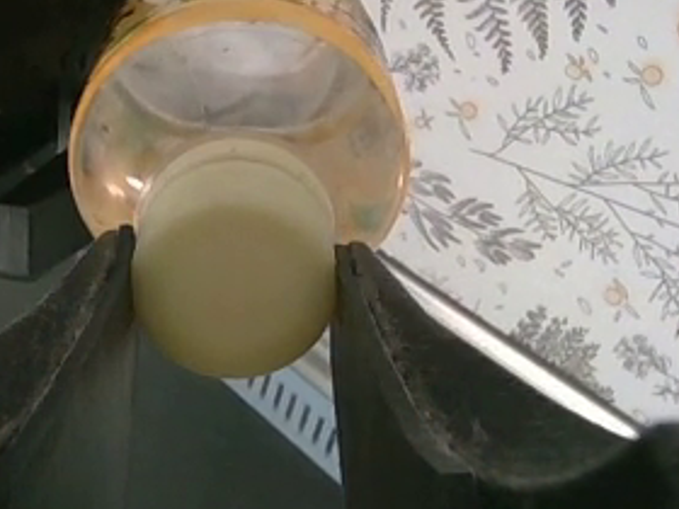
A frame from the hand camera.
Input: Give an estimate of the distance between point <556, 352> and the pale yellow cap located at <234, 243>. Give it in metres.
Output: Somewhere around 0.341 m.
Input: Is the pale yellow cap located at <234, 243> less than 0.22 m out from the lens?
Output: yes
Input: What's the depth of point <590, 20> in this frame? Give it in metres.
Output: I'd estimate 0.415 m.
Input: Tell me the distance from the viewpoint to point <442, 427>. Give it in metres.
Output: Its depth is about 0.081 m.
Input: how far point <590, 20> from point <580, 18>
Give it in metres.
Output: Somewhere around 0.005 m.
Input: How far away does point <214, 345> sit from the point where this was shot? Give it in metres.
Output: That's 0.139 m.
